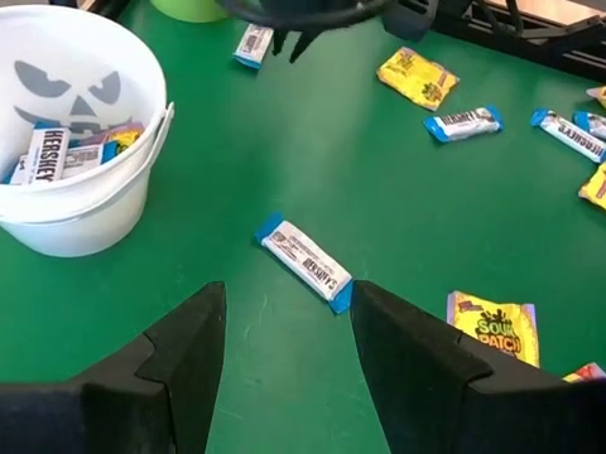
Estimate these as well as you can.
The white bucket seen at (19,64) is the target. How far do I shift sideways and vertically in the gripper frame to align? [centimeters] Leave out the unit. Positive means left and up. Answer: (+17.7, +6.7)
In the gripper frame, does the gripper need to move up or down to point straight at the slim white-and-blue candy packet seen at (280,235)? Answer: down
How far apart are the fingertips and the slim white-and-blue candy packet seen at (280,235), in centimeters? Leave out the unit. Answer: 22.5
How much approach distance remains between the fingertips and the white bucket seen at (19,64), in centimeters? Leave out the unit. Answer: 20.9
